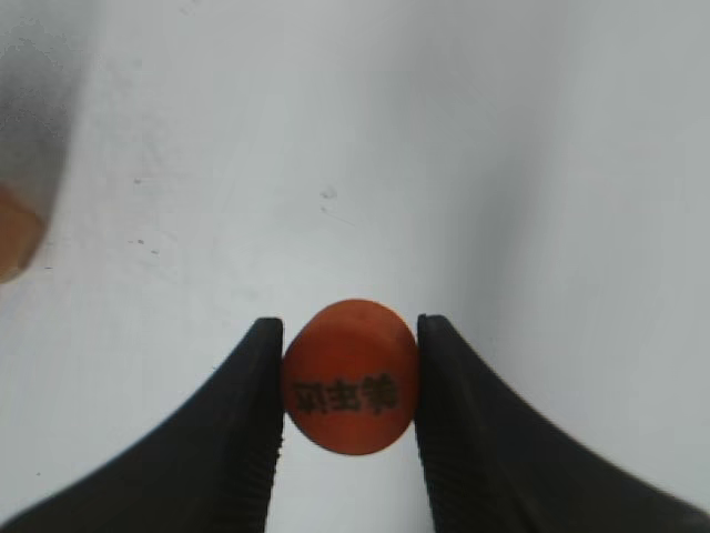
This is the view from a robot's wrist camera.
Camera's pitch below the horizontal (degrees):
84
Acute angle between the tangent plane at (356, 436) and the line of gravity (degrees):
72
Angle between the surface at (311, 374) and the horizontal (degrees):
15
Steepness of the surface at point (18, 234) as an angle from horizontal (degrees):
87
